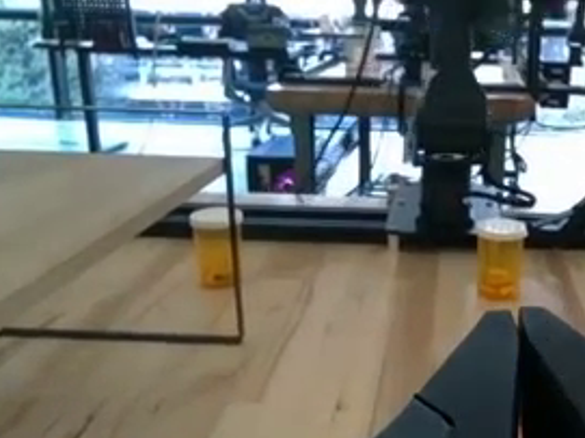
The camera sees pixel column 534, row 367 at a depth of 0.08 m.
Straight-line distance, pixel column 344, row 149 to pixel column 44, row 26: 2.08 m.
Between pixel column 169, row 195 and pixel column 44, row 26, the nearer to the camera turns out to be pixel column 169, row 195.
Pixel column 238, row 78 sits 4.04 m from the camera.
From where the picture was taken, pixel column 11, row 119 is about 4.51 m away.
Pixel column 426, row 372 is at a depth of 0.50 m.
